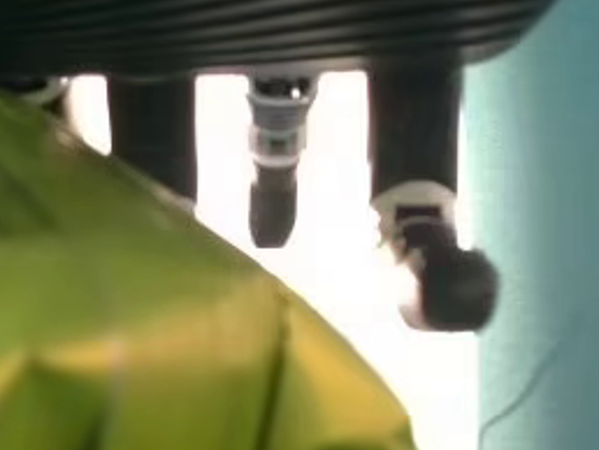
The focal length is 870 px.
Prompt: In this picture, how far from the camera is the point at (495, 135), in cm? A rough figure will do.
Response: ~58 cm

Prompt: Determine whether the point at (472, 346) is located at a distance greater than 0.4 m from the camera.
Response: yep

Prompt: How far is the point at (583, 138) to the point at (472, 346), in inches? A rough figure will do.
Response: ~6 in

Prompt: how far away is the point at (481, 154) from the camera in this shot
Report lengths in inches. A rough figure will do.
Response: ~23 in

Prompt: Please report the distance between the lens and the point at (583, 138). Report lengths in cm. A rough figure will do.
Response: ~57 cm

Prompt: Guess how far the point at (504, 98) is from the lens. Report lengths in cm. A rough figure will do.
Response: ~58 cm

